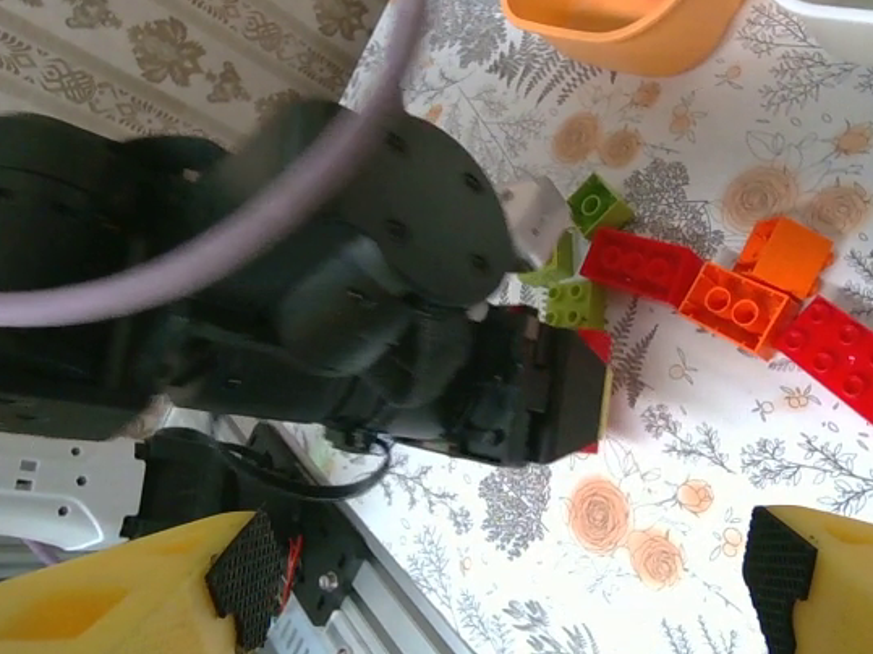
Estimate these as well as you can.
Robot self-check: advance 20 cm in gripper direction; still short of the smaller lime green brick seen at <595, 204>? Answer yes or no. Yes.
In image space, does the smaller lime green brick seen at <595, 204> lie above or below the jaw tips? Above.
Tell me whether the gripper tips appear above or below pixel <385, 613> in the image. Above.
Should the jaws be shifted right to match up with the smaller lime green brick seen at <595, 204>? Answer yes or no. Yes.
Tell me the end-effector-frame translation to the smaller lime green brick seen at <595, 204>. 5.8 cm right, 4.4 cm down and 31.5 cm forward.
